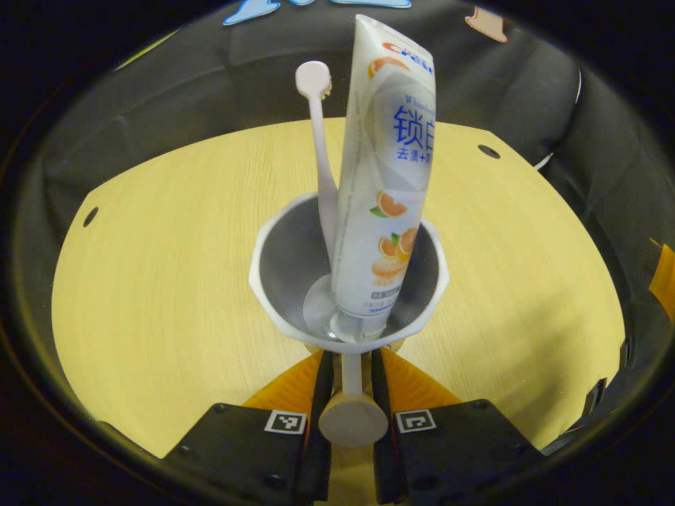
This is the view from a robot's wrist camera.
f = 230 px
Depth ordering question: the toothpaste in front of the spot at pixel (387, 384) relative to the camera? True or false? True.
